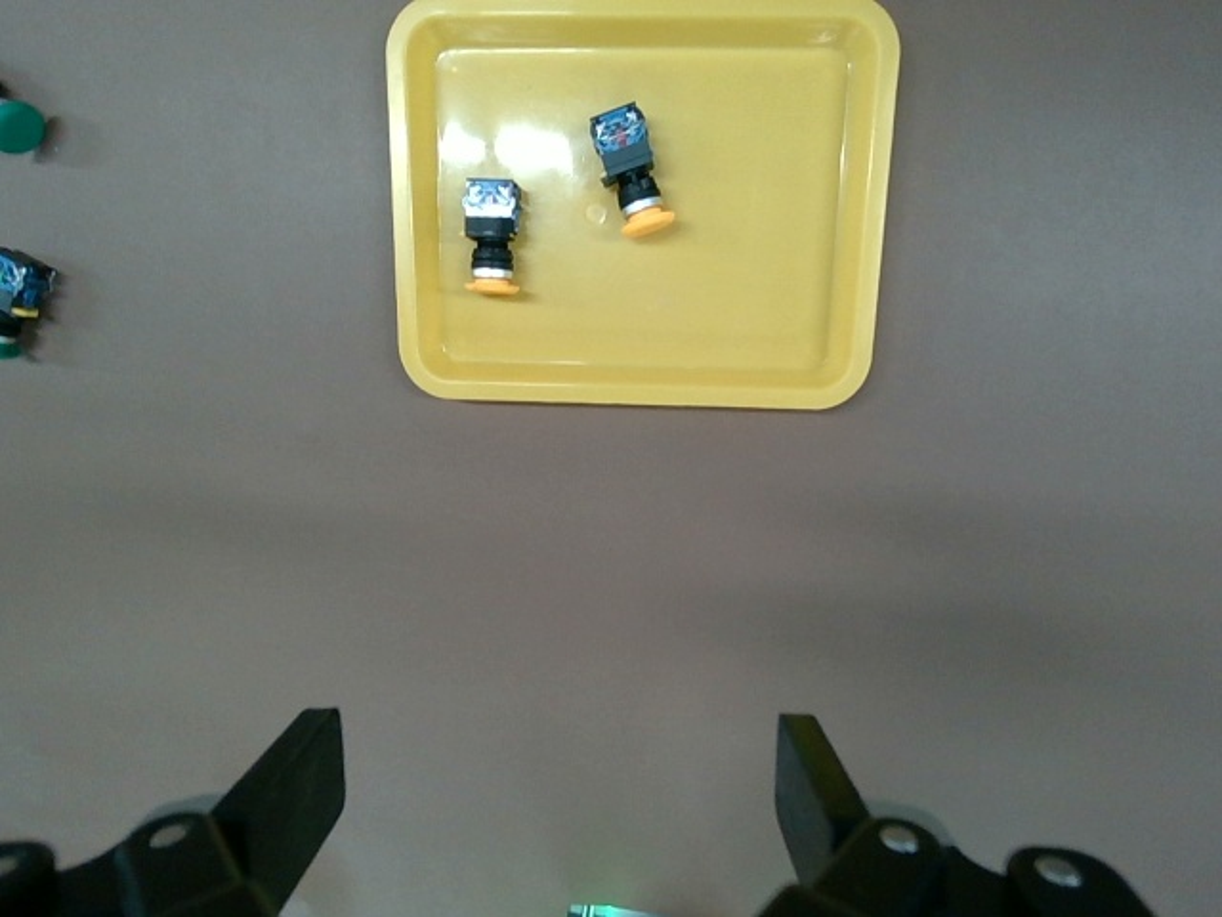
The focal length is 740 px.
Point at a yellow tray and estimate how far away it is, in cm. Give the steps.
Pixel: (739, 306)
Endpoints: (394, 204), (884, 204)
Span in the image = 884 − 394 = 490 px
Physical span ≈ 33.6 cm
Distance = focal length × physical span / span in the image = 740 × 33.6 / 490 = 50.7 cm
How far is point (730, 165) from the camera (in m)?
0.514
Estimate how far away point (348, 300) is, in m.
0.554
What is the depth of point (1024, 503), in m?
0.552
